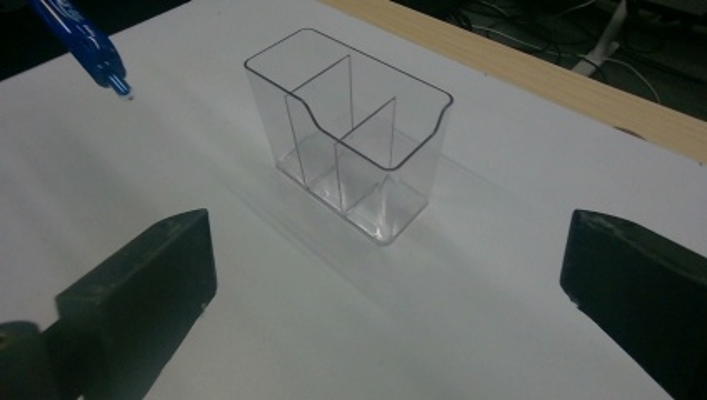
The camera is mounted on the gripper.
Measured from the camera, the holder near 356,157 is 0.21 metres away.
Along the camera's viewing axis, pixel 591,264 is 0.08 metres out.
The camera sees pixel 361,355 at a depth of 0.22 metres.
The camera sees pixel 491,194 at a depth of 0.29 metres.
